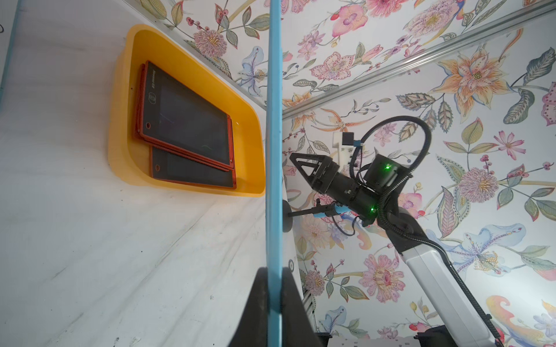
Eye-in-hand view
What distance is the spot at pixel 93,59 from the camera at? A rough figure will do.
about 11 inches
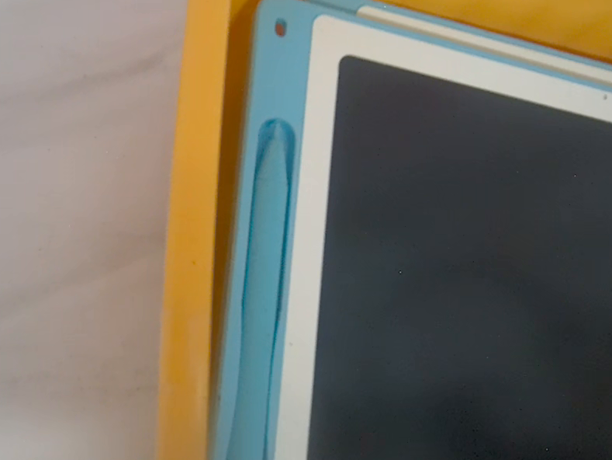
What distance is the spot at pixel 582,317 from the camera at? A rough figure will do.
about 6 inches
